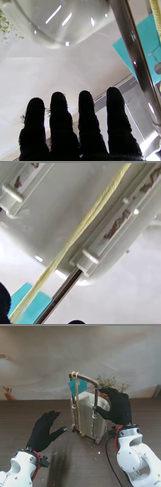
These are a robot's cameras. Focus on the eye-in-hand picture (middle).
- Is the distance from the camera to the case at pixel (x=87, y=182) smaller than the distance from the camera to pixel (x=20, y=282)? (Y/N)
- Y
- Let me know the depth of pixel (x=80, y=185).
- 10.7in
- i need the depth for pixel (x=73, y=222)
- 10.9in
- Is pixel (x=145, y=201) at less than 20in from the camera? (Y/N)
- Y
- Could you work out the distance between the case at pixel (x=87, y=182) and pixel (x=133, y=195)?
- 2.3in
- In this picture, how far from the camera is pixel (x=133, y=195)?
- 10.6in
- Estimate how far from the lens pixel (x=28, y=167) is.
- 9.8in
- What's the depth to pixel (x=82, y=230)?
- 10.5in
